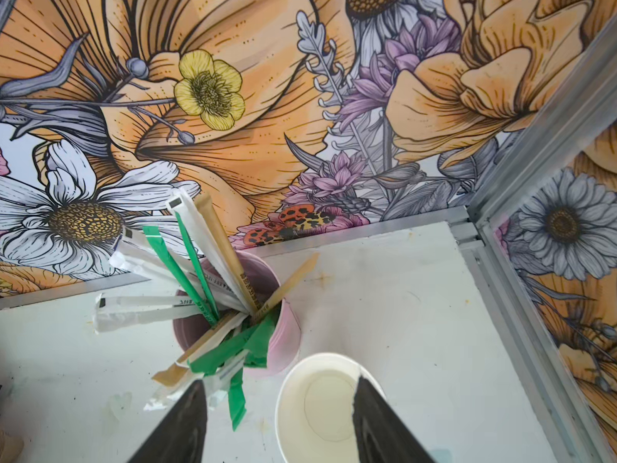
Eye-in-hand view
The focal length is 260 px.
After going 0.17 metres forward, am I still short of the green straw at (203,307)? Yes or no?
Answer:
no
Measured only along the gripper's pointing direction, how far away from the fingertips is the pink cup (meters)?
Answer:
about 0.132 metres
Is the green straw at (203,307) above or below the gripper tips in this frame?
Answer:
above
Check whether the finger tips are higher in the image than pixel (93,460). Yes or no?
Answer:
yes
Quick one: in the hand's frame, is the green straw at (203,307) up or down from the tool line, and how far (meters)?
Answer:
down: 0.073 metres
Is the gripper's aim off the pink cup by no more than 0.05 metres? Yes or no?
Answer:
no
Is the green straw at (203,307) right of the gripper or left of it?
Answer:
left
